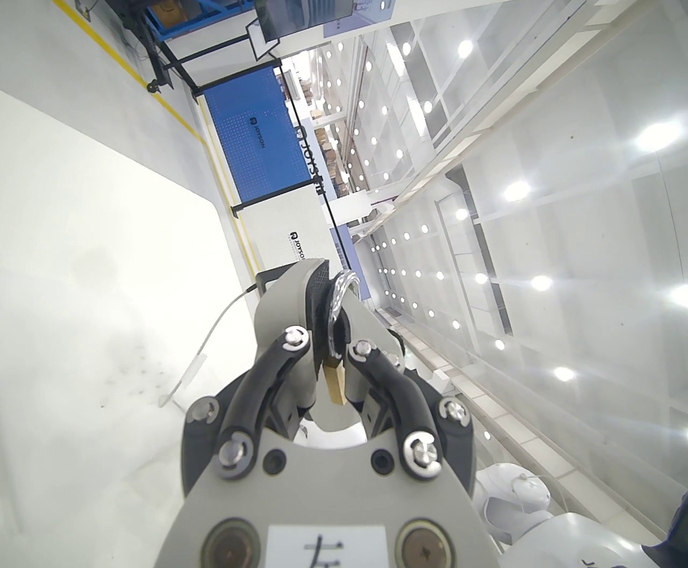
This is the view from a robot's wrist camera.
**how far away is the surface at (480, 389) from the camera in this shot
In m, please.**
It's roughly 5.606 metres from the lens.

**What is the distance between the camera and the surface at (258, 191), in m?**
I'd say 2.861 metres.

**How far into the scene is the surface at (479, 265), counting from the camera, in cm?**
Depth: 518.6 centimetres.

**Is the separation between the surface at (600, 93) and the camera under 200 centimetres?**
No.

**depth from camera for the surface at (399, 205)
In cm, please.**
Depth: 680.3 centimetres.

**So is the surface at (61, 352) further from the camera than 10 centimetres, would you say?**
Yes.

